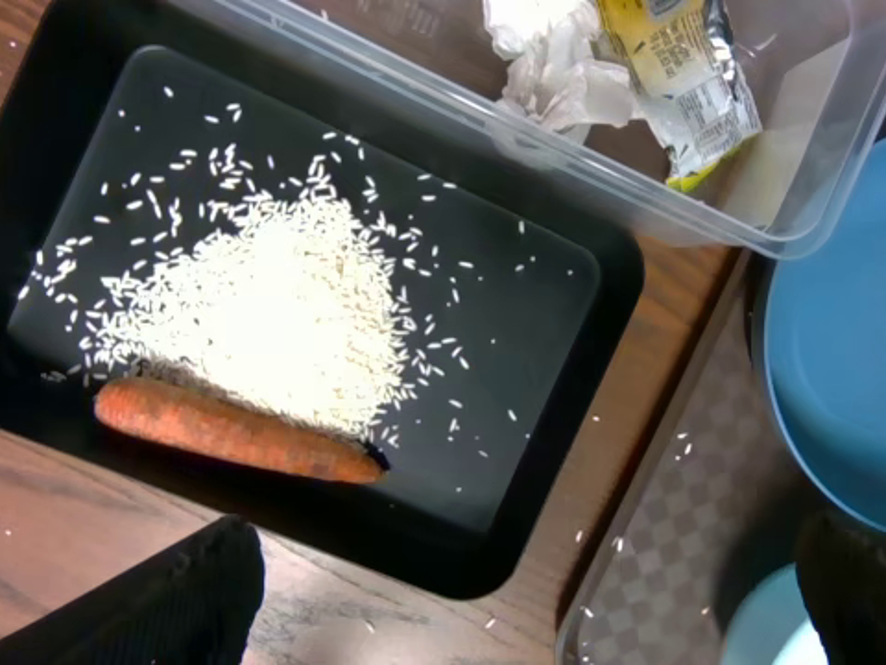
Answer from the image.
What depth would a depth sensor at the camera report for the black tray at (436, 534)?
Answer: 12 in
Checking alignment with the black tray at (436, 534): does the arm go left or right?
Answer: Left
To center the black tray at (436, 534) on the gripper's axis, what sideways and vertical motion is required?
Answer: 2 in left, 6 in down
